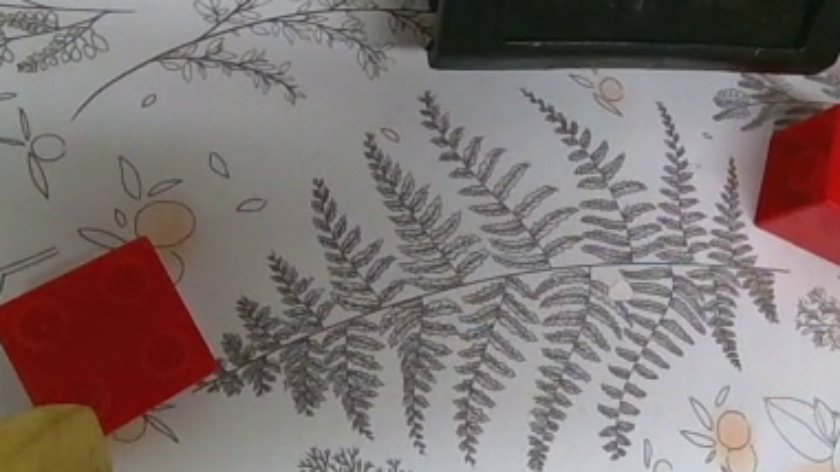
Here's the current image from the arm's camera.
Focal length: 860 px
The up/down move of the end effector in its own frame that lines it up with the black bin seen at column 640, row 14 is 0.2 cm up.
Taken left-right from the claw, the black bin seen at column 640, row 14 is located 2.9 cm to the right.
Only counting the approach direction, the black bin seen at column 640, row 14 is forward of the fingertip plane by 13.8 cm.
